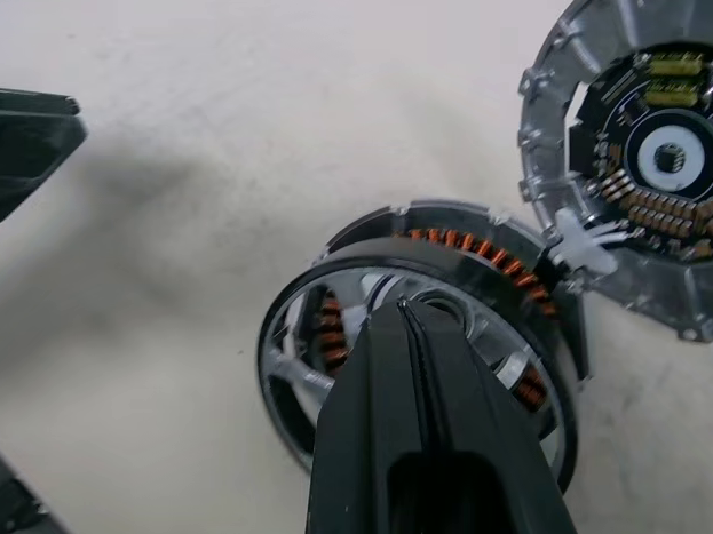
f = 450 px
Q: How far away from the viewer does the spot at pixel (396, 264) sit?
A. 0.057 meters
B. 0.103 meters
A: B
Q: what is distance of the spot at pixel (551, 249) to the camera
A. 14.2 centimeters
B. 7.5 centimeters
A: A
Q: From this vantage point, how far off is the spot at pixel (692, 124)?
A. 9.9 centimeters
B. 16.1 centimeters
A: A
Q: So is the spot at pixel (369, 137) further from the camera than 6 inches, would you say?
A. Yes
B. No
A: A
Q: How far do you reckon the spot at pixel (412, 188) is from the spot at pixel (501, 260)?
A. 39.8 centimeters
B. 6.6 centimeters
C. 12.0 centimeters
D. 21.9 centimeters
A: B
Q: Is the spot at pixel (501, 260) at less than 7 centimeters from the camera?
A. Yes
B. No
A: B
